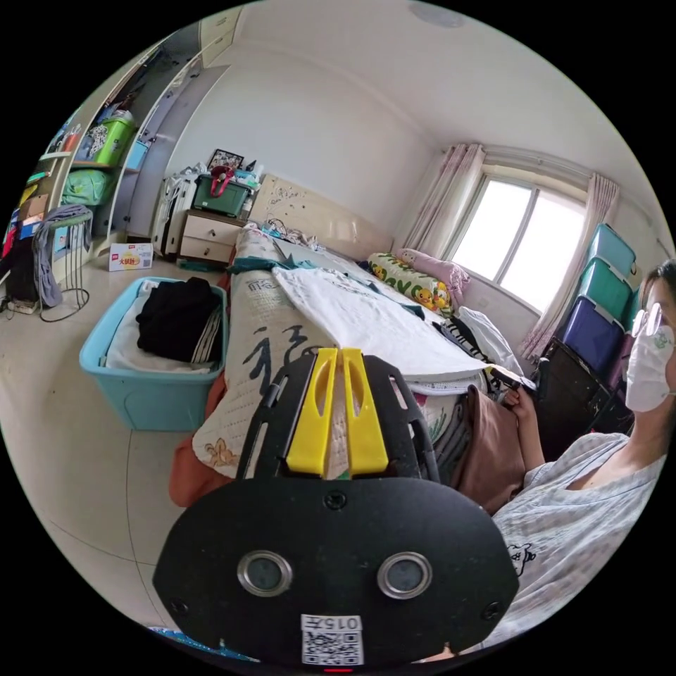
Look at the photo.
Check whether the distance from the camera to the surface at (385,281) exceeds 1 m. Yes
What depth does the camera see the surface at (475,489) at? 0.37 m
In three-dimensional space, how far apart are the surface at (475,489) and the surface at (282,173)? 3.29 m
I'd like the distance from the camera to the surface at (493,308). 1.95 m
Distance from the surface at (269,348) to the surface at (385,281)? 2.22 m
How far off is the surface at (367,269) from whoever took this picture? 2.63 m
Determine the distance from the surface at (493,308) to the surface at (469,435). 2.23 m
